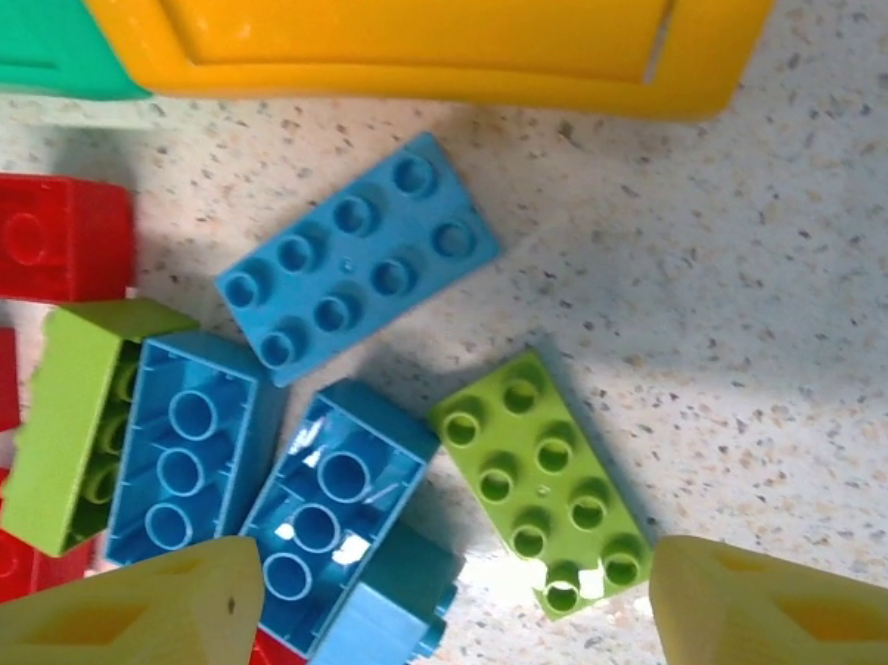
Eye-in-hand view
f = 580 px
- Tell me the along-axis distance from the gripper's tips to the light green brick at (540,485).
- 4.5 centimeters.
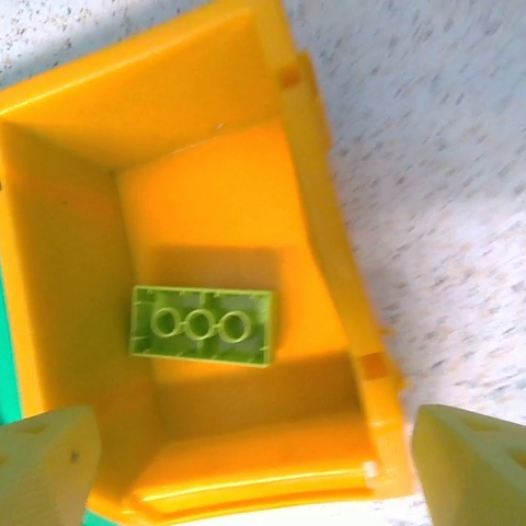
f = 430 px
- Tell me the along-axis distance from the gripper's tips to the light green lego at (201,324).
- 9.5 centimeters.
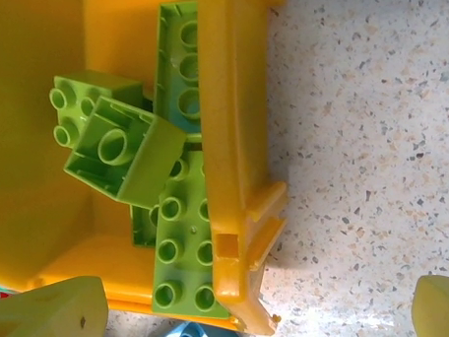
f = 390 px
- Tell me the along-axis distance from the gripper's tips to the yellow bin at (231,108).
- 3.3 centimeters.
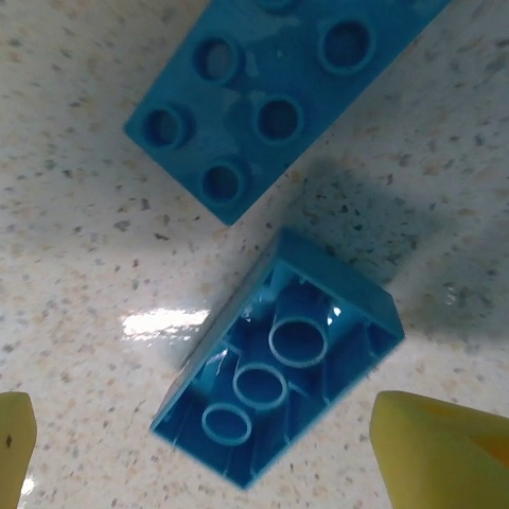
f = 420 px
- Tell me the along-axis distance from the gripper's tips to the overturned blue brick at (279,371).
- 0.8 centimeters.
